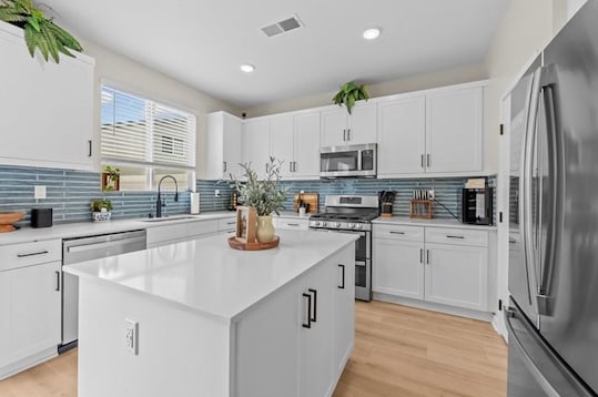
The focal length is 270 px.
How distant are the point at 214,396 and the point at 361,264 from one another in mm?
2634

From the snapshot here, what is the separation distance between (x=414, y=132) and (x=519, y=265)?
241cm

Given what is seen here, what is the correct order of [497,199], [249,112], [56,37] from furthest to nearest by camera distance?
[249,112]
[497,199]
[56,37]

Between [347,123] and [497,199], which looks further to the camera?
[347,123]

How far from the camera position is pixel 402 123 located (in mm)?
3350

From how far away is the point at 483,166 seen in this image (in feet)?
9.59

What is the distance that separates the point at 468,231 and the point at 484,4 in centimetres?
203

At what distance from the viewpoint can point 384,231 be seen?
3221 mm

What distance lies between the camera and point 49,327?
2113mm

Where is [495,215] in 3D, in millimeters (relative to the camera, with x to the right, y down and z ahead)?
(2021, 168, 2815)

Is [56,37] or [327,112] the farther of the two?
[327,112]

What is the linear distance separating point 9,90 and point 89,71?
24.6 inches

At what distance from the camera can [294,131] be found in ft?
13.5

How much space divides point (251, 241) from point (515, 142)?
142cm

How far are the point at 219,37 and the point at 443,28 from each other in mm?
2159

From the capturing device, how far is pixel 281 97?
4.44 m

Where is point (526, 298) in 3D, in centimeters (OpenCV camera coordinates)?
(91, 40, 112)

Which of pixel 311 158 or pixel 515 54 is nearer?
pixel 515 54

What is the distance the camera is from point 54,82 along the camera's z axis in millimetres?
2275

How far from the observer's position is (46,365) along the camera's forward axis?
2098mm

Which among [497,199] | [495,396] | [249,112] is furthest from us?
[249,112]

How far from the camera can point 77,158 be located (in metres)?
2.48

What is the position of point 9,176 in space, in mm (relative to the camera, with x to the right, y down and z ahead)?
(-2404, -187, 2295)
